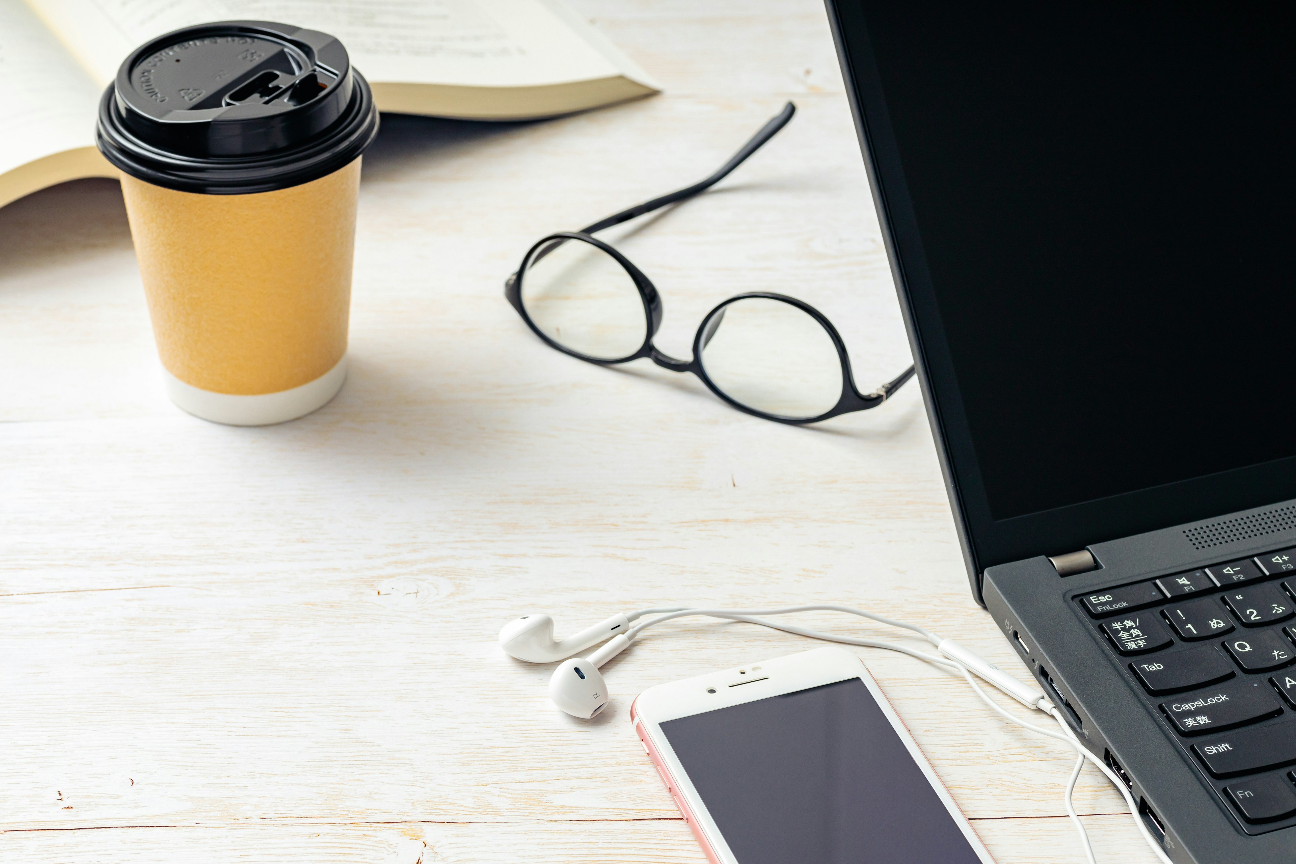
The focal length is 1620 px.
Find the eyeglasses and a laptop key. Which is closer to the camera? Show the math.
Eyeglasses: at (726, 355), depth ≈ 52.1 cm
Laptop key: at (1222, 707), depth ≈ 39.4 cm
Compare the depths: 39.4 < 52.1
Closer: laptop key
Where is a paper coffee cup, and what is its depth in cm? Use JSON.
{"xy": [243, 209], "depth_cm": 43.6}
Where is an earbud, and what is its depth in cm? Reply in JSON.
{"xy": [550, 648], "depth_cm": 42.5}
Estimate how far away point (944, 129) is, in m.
0.429
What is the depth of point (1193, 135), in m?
0.450
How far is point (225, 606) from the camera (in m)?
0.435
